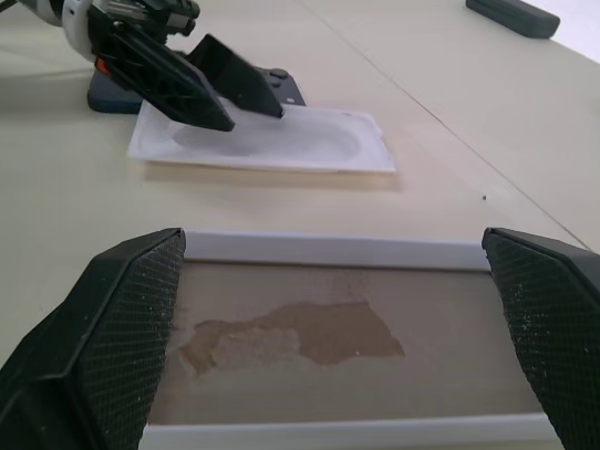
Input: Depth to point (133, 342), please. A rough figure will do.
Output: 7 centimeters.
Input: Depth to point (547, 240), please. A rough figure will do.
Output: 9 centimeters.
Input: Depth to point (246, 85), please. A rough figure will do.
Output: 30 centimeters.
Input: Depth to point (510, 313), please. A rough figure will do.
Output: 9 centimeters.
